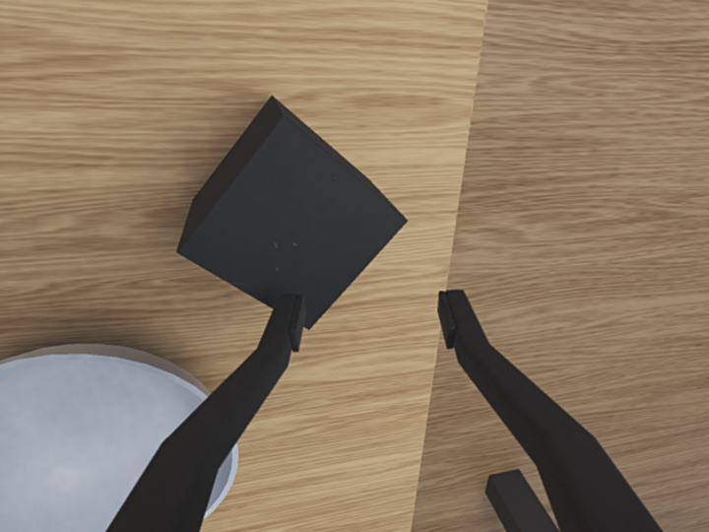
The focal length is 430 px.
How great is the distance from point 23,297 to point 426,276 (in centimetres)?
21.0

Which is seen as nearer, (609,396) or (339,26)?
(339,26)

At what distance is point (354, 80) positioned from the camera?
0.199 m

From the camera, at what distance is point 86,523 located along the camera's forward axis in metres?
0.247

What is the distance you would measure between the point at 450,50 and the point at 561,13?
1114 millimetres

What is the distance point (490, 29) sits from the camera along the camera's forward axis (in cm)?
104.5

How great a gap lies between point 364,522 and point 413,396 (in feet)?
0.444

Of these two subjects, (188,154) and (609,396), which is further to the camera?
(609,396)

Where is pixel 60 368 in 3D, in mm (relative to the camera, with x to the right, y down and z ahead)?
(-154, 54, 225)

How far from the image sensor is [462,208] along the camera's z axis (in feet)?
4.104

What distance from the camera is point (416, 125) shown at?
215 millimetres

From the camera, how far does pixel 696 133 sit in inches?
51.99

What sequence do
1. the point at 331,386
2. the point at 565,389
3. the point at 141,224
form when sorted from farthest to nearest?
the point at 565,389 > the point at 331,386 > the point at 141,224

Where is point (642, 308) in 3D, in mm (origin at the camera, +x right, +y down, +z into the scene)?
(1085, 161, 1623)

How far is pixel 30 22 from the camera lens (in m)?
0.163

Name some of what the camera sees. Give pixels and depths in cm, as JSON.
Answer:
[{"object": "cube", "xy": [288, 216], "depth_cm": 15.6}, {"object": "bowl", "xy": [87, 432], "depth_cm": 24.8}]

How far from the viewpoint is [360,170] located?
8.64 inches

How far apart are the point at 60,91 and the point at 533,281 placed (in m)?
1.457
